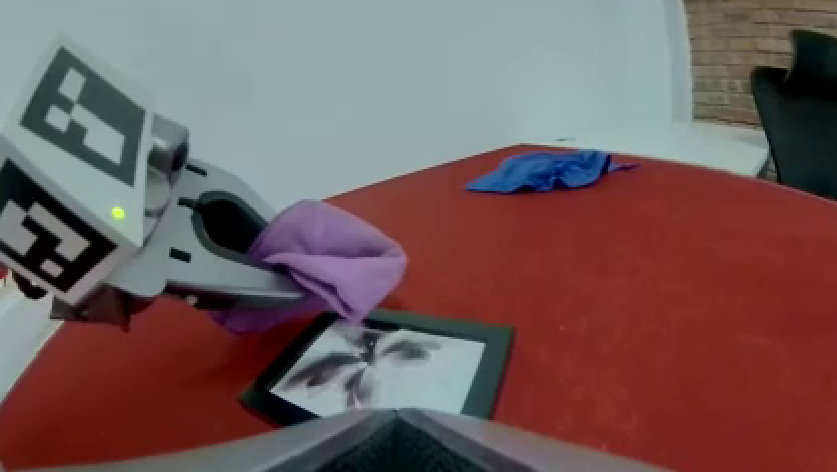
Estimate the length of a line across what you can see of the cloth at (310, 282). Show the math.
Actual span ~ 8.9 cm
Edges: (249, 250), (366, 313)
Span in the image = sqrt((366 - 249)**2 + (313 - 250)**2) = 133 px
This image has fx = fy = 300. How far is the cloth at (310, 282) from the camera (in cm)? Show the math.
Distance = focal length * actual span / span in the image = 300 * 8.9 / 133 = 20.1 cm
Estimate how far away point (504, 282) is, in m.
0.26
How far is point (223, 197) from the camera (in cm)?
18.0
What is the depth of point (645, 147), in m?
0.58
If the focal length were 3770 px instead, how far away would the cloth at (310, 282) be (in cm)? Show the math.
Distance = focal length * actual span / span in the image = 3770 * 8.9 / 133 = 252.3 cm
